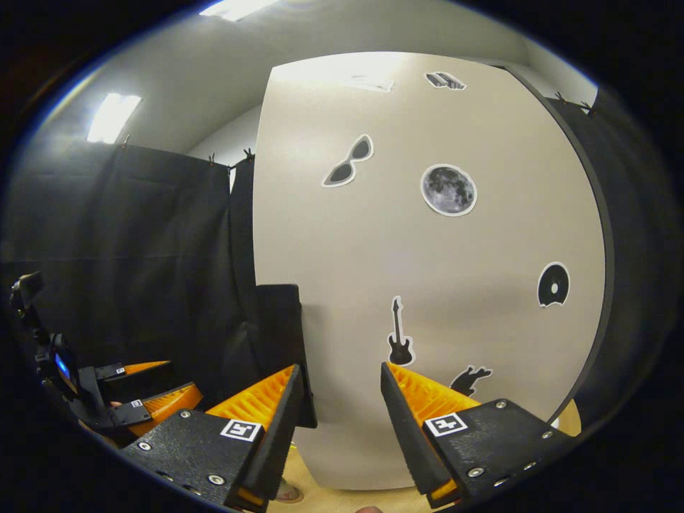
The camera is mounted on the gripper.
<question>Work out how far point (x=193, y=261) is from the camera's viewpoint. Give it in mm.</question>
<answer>About 703 millimetres.</answer>
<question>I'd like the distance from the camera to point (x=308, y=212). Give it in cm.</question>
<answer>About 17.8 centimetres.</answer>
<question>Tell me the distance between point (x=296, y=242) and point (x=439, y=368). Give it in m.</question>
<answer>About 0.156 metres.</answer>
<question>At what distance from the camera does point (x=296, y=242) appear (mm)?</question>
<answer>About 180 millimetres.</answer>
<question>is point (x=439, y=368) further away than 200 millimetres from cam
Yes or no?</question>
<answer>No.</answer>
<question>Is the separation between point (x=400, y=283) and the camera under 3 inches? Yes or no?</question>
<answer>No.</answer>
